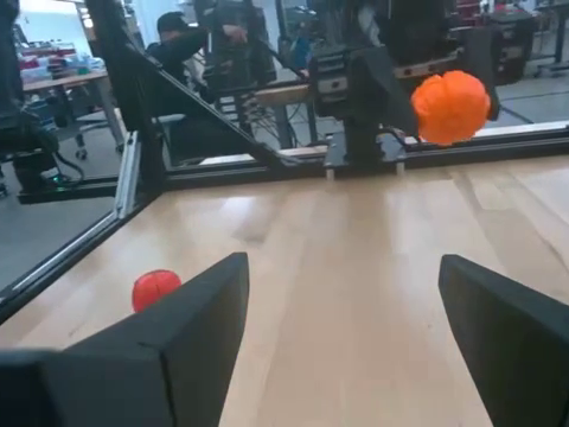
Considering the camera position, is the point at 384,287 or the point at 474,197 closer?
the point at 384,287

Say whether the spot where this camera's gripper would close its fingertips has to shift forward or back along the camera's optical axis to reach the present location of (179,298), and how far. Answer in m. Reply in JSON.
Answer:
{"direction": "back", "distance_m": 0.032}

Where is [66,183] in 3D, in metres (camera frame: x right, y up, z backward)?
(-0.414, 0.058, -0.766)

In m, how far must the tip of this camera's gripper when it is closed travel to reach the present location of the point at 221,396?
0.046

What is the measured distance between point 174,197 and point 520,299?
2.059 ft

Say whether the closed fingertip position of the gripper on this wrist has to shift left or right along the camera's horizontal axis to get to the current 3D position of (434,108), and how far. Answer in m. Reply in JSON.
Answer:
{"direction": "right", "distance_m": 0.080}

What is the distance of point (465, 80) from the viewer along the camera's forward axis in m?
0.243

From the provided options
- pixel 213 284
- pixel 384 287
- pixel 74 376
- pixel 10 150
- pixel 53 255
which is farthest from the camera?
pixel 10 150

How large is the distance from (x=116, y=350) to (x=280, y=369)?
233mm

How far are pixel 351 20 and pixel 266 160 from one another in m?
0.269

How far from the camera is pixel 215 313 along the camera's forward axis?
7.4cm

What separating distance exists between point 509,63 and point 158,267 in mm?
398

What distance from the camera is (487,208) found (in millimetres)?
427

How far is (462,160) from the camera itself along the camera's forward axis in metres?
0.568

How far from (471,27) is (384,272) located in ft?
0.709

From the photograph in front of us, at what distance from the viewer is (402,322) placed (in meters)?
0.289

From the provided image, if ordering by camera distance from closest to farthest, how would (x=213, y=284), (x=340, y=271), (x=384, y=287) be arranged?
(x=213, y=284), (x=384, y=287), (x=340, y=271)

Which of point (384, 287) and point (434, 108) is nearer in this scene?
point (434, 108)

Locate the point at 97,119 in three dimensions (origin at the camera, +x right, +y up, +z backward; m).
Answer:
(-2.197, 1.115, -4.709)

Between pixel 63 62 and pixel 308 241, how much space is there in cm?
440.9

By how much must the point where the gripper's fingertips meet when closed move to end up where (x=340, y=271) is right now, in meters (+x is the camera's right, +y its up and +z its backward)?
(0.036, -0.037, -0.261)

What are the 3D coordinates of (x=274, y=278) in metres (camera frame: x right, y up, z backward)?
(-0.009, -0.063, -0.377)

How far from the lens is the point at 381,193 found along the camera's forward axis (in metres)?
0.522

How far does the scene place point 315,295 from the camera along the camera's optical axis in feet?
1.118

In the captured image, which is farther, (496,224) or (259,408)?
(496,224)

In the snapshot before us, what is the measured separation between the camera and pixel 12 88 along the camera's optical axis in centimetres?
69.8

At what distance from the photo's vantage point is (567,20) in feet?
13.334
